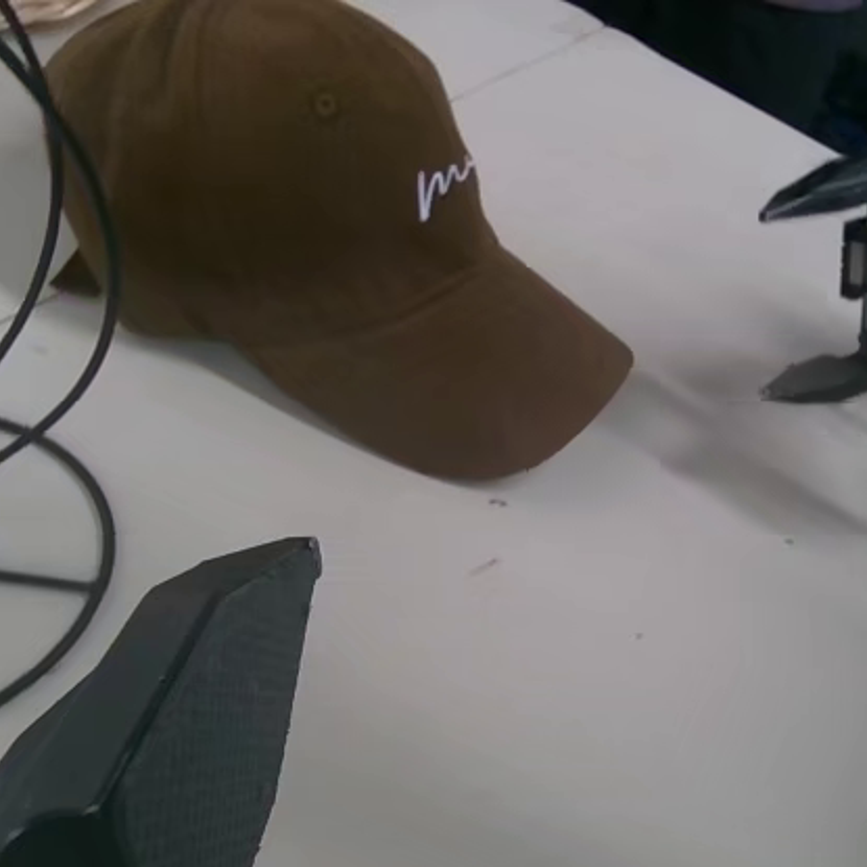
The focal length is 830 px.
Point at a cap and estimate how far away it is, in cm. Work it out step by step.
Pixel: (318, 230)
Edge pixels: (46, 68), (631, 366)
Apparent size = sqrt((631 - 46)**2 + (366 - 68)**2) = 657 px
True size ~ 25.5 cm
Distance = focal length * true size / apparent size = 830 * 25.5 / 657 = 32.2 cm
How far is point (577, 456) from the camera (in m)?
0.359
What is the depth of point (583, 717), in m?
0.279
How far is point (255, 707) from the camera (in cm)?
8.0
